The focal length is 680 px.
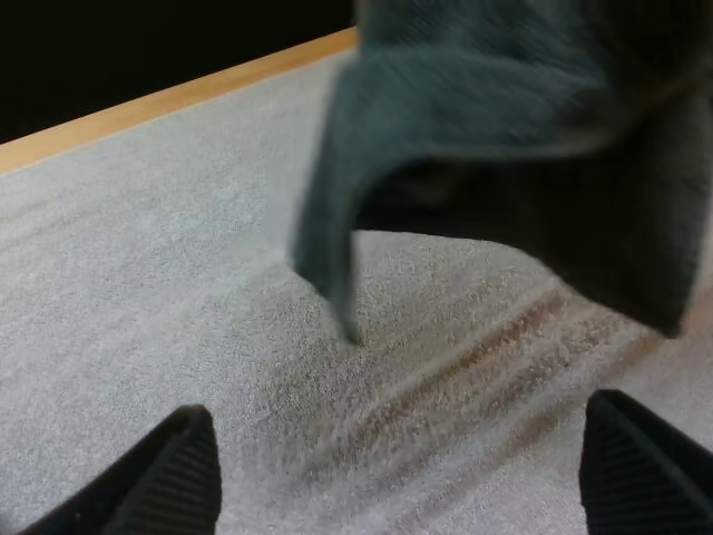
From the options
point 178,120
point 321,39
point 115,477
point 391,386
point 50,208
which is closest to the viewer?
point 115,477

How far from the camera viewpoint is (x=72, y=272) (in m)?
0.540

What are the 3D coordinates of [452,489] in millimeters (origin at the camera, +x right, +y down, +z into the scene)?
(48, 125, 405)

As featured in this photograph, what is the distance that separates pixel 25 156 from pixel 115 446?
367mm

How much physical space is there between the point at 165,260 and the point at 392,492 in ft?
0.897

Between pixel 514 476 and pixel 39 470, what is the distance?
286 mm

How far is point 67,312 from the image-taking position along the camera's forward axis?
509 mm

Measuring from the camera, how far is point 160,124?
706 millimetres

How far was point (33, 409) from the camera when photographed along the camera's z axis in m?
0.444

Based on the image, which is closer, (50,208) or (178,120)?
(50,208)

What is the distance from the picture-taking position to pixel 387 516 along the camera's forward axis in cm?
39.2

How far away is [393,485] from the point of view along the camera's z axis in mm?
406

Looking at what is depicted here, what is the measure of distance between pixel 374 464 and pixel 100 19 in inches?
23.56

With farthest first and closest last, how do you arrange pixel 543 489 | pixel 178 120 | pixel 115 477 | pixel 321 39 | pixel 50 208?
pixel 321 39, pixel 178 120, pixel 50 208, pixel 543 489, pixel 115 477

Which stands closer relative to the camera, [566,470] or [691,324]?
[566,470]

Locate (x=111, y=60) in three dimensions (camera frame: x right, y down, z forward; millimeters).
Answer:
(-294, -249, 776)

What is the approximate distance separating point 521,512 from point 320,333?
0.610ft

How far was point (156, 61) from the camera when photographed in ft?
2.651

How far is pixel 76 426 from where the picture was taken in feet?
1.428

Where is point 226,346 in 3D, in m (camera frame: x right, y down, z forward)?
(-0.103, 0.047, 0.486)

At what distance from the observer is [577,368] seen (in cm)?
47.5

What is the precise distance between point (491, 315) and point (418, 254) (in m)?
0.088
